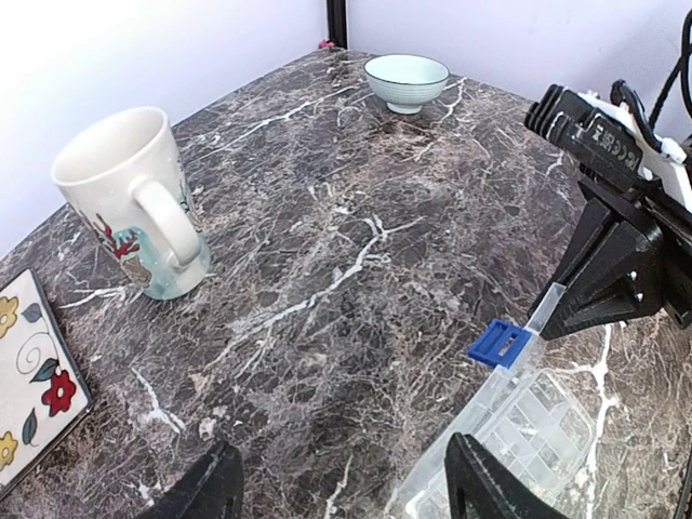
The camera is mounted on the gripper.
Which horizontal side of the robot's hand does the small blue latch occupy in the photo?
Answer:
right
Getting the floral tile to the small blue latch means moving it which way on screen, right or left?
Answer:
right
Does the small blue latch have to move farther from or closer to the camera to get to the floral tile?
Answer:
farther
